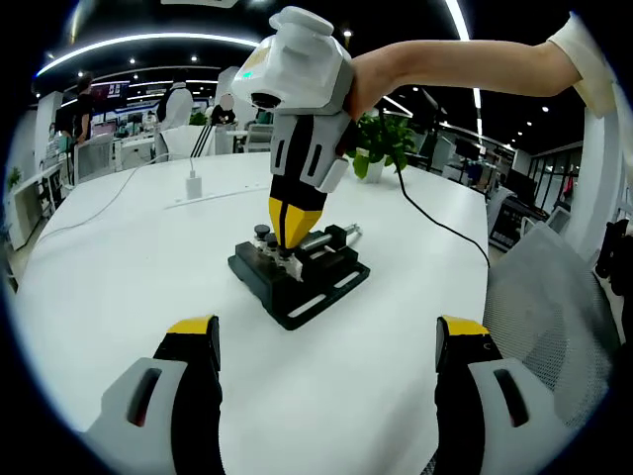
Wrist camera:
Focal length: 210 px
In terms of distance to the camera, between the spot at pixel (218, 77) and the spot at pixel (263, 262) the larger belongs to the spot at pixel (218, 77).
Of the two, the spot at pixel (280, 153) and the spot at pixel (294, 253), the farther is the spot at pixel (294, 253).
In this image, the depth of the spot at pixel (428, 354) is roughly 17.7 cm.
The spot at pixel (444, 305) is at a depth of 25.1 cm.
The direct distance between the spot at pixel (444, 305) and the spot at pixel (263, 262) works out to 25.0 cm.
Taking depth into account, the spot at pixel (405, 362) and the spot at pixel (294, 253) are 17.1 cm apart.
